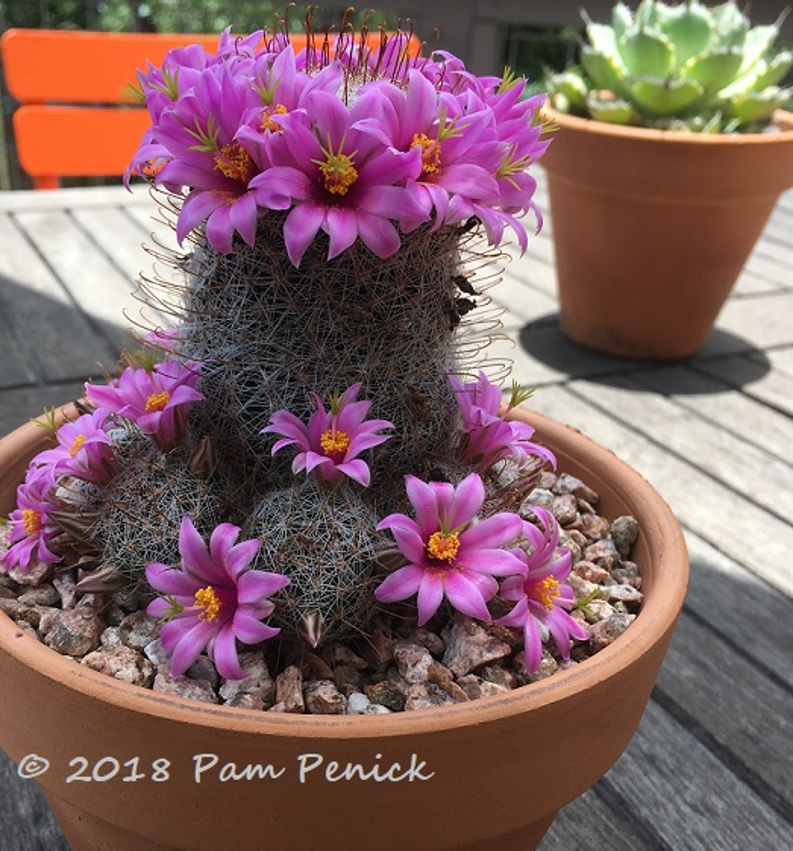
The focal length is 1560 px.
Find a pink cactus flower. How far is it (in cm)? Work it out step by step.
Position in the image: (543, 593)
Edges: (539, 666), (540, 508)
Apparent size = √((540 - 539)² + (666 - 508)²) = 158 px
Actual size ≈ 3.5 cm
Depth = focal length · actual size / apparent size = 1560 · 3.5 / 158 = 34.6 cm
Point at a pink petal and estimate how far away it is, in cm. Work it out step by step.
Position in the image: (492, 562)
Edges: (458, 557), (525, 568)
Apparent size = √((525 - 458)² + (568 - 557)²) = 68 px
Actual size ≈ 1.4 cm
Depth = focal length · actual size / apparent size = 1560 · 1.4 / 68 = 32.1 cm
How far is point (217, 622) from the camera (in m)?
0.325
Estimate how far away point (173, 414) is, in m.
0.353
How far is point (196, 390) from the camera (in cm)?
35.0
